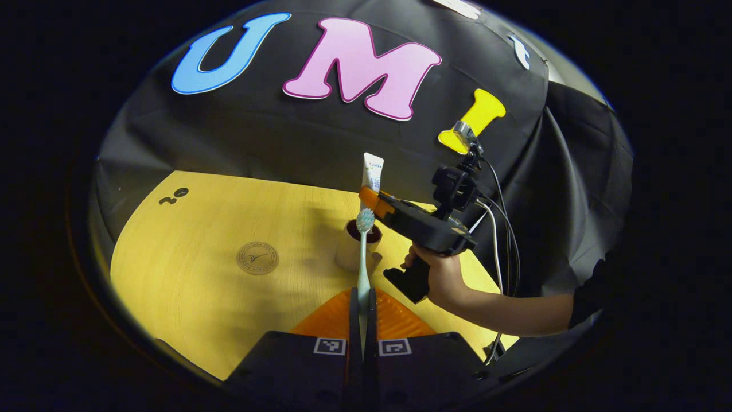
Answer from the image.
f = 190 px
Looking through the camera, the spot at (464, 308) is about 19.7 centimetres away.
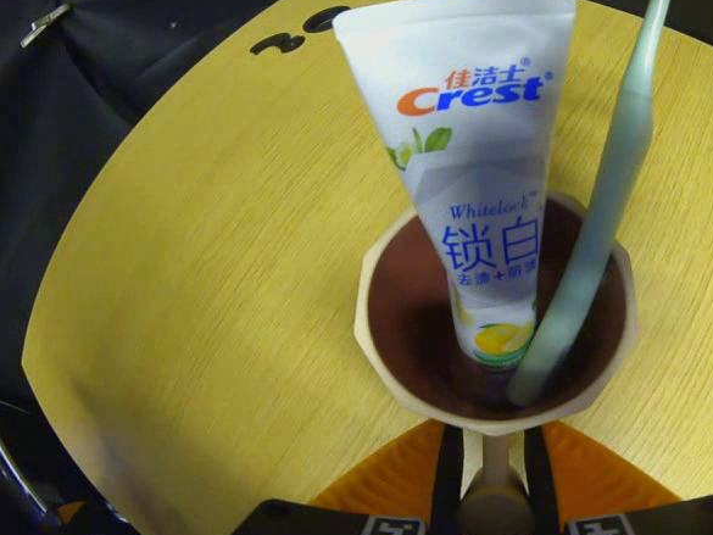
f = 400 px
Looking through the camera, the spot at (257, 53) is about 37.6 centimetres away.
